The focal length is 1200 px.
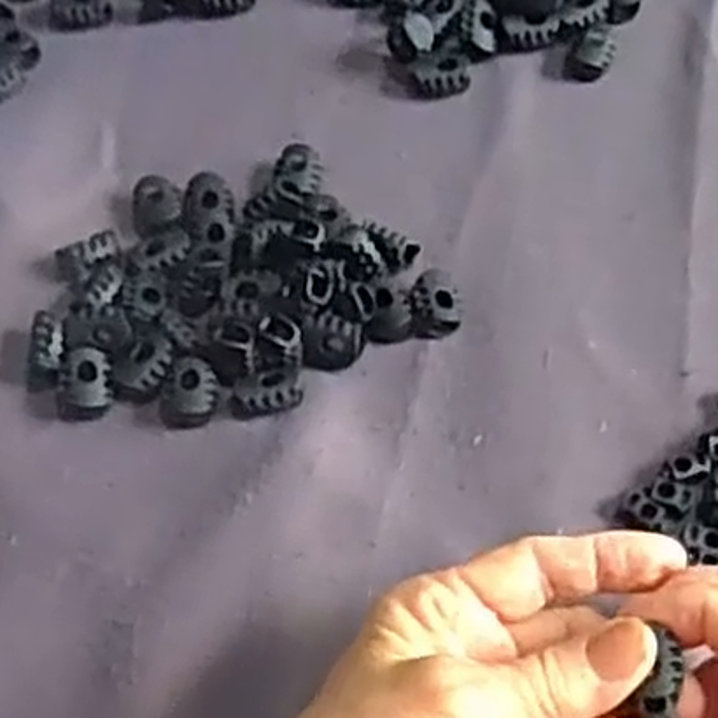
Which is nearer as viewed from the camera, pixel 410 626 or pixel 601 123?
pixel 410 626

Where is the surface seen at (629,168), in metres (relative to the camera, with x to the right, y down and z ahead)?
(0.099, -0.069, 0.443)

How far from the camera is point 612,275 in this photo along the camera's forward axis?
420 millimetres

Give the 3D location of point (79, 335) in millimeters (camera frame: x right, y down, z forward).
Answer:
(-91, -7, 410)

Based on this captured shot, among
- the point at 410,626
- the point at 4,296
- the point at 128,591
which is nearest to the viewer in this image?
the point at 410,626

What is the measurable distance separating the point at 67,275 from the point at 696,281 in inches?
8.55

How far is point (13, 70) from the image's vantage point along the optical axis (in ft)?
1.60

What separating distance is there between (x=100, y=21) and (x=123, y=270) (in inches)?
5.10

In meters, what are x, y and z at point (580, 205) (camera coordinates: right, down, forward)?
(0.080, -0.054, 0.436)

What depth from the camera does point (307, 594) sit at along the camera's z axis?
1.173ft

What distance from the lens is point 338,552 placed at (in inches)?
14.40

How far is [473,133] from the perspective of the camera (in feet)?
1.51

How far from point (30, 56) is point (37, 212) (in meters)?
0.08

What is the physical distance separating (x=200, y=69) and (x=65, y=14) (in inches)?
2.39

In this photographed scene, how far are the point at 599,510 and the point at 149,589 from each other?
141 mm

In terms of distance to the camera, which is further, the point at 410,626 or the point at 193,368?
the point at 193,368

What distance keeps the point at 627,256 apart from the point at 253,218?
131 millimetres

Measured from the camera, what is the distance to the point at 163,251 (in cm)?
43.2

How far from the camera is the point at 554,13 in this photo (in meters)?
0.48

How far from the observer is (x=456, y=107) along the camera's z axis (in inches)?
18.41

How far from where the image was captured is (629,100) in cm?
45.9

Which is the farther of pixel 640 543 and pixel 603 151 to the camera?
pixel 603 151

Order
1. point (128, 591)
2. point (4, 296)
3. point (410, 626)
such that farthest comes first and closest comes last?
point (4, 296)
point (128, 591)
point (410, 626)
